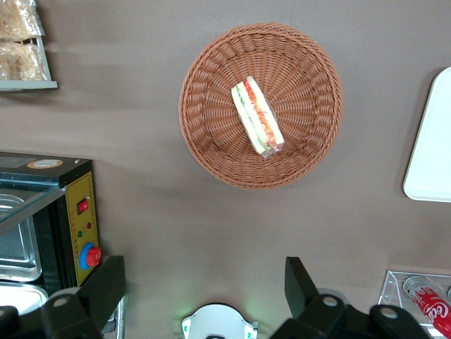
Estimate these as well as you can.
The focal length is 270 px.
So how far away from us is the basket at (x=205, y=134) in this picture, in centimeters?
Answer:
54.7 cm
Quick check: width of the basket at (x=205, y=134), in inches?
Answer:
11.4 in
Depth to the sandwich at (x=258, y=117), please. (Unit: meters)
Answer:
0.450 m
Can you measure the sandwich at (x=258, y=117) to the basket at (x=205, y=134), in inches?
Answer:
5.4 in
